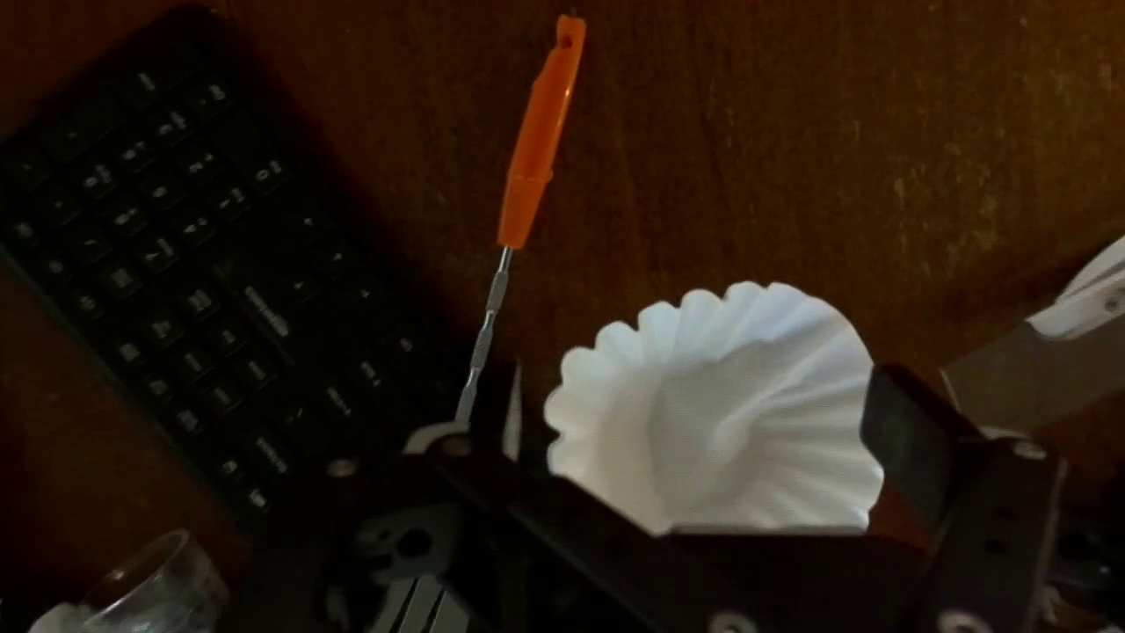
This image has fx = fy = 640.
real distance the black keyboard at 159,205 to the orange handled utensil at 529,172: 6 inches
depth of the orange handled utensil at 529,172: 11 inches
